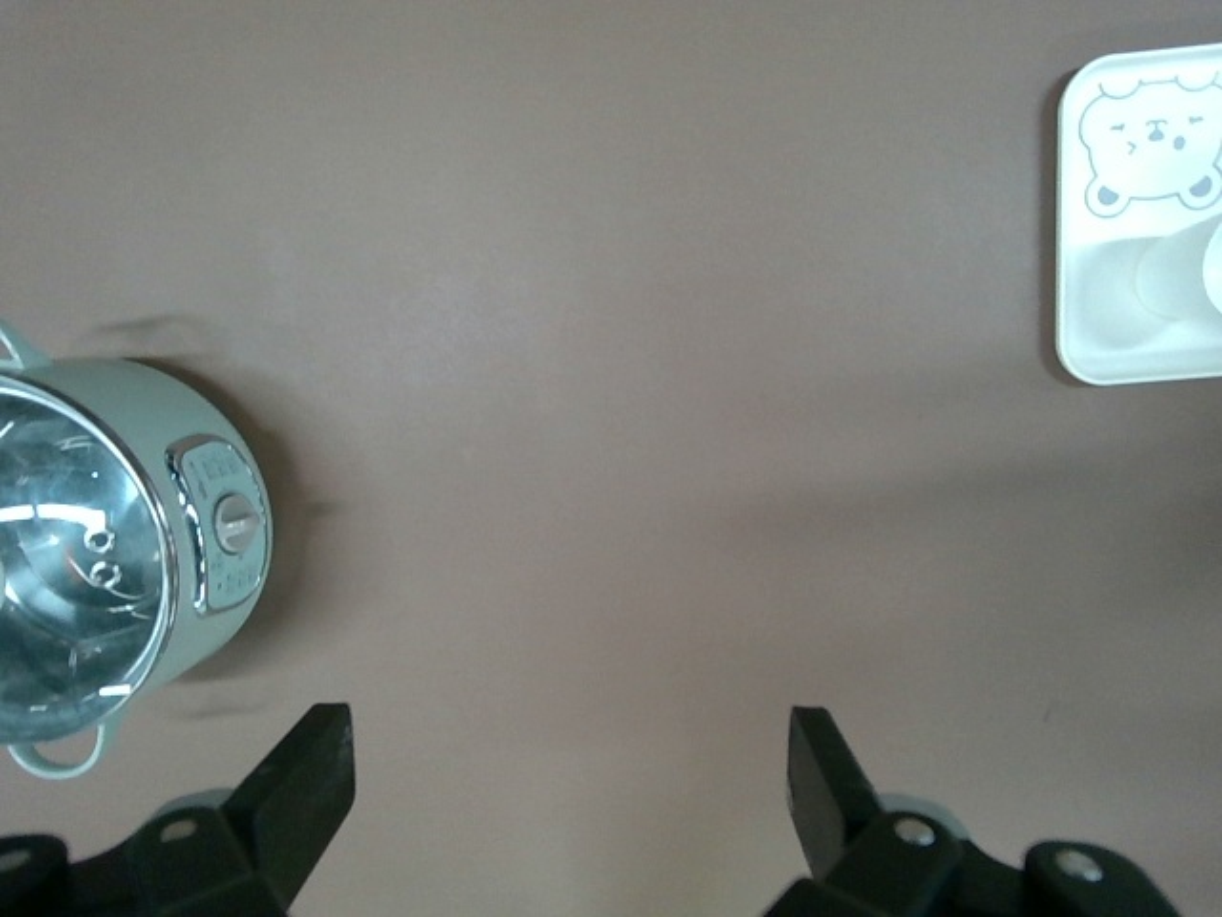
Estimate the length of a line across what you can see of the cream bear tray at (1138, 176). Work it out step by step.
True size ~ 22.0 cm
Edges: (1138, 54), (1138, 381)
Size in pixels = 381 - 54 = 327 px
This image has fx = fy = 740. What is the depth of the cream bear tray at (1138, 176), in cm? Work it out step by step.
Distance from the camera = focal length * true size / size in pixels = 740 * 22.0 / 327 = 49.8 cm
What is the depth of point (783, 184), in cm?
52.7
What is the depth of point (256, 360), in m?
0.566
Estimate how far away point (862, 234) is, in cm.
52.9
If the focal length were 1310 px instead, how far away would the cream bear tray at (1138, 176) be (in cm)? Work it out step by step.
Distance from the camera = focal length * true size / size in pixels = 1310 * 22.0 / 327 = 88.1 cm
